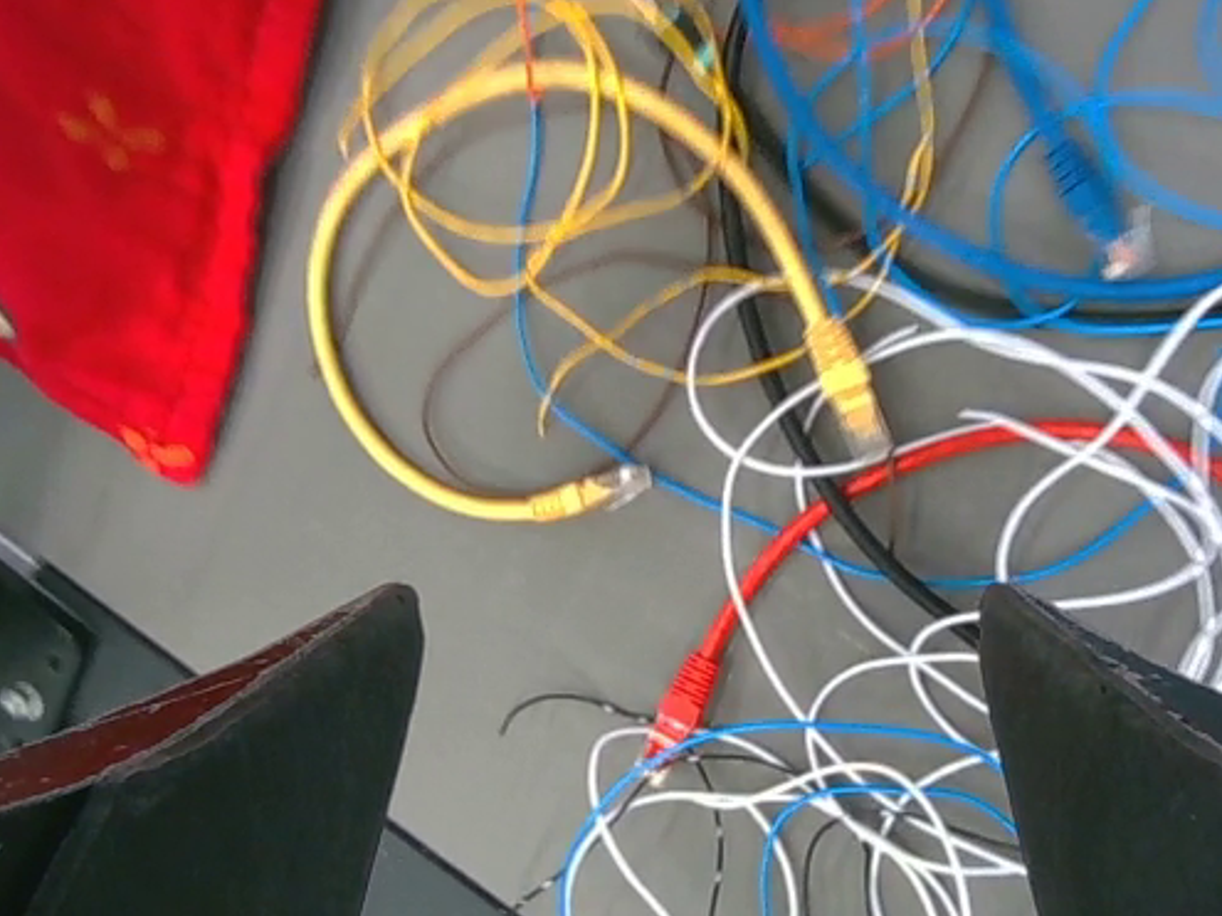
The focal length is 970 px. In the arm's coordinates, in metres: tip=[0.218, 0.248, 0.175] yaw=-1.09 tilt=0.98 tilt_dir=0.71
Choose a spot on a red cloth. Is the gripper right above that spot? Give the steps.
Red cloth: pixel (122, 16)
Spot straight below the gripper: (866, 575)
Error right in the image ~ -0.250 m
Error up in the image ~ 0.191 m
Image right, in the arm's axes = (cos(yaw), sin(yaw)) = (cos(-1.09), sin(-1.09)) = (0.462, -0.887)
Image up, in the arm's axes = (-sin(yaw), cos(yaw)) = (0.887, 0.462)
Move = error right * image right + error up * image up = -0.250 * (0.462, -0.887) + 0.191 * (0.887, 0.462) = (0.054, 0.310) m
Goal = tip + move = (0.218, 0.248) + (0.054, 0.310) = (0.272, 0.558) m
Distance to move = sqrt(0.054**2 + 0.310**2) = 0.315 m
Lined up (within 0.02 m)? 0.315 >= 0.02, so no
